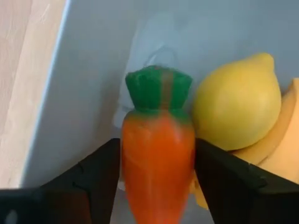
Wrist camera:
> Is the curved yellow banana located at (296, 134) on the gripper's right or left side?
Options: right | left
right
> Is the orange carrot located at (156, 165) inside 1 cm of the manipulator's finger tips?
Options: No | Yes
No
